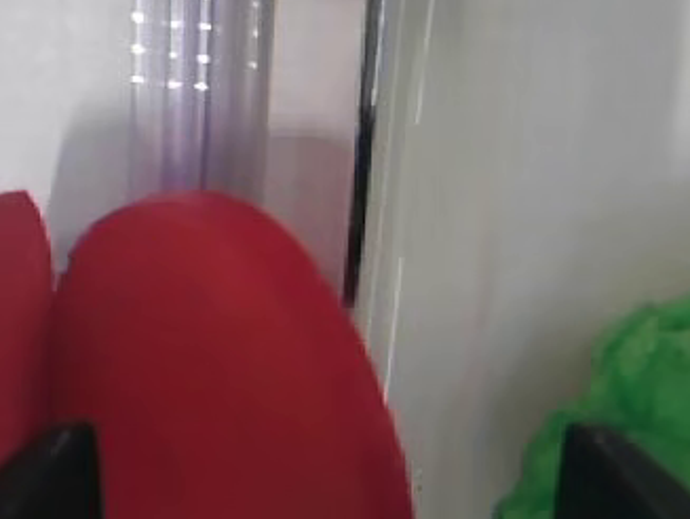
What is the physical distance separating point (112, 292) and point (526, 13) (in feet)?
0.265

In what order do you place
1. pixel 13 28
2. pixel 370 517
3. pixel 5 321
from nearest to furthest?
pixel 370 517 < pixel 5 321 < pixel 13 28

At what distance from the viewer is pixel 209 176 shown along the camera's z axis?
0.568ft

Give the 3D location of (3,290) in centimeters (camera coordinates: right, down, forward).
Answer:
(-4.4, 0.4, 13.2)

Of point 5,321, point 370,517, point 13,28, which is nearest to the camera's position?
point 370,517

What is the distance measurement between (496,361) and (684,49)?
2.42 inches

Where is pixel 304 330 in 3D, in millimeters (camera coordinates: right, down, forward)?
(-4, 8, 114)

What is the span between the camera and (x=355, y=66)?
169 millimetres

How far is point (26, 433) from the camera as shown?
0.141m

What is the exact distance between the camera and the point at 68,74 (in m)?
0.167

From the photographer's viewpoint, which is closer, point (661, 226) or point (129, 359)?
point (129, 359)

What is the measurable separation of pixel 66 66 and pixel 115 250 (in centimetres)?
4.4

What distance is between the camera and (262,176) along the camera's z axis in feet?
0.568

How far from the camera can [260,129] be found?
17.1 centimetres

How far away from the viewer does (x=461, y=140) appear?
173 millimetres

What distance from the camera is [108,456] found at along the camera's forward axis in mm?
139

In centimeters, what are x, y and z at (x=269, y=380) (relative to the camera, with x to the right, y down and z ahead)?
(-0.9, 1.4, 11.6)

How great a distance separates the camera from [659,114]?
0.568 ft

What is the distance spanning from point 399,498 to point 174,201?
4.9 centimetres

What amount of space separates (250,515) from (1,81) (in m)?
0.087

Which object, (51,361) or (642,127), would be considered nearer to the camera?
(51,361)

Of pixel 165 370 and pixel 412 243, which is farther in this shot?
pixel 412 243

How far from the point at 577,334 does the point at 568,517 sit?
0.239 feet
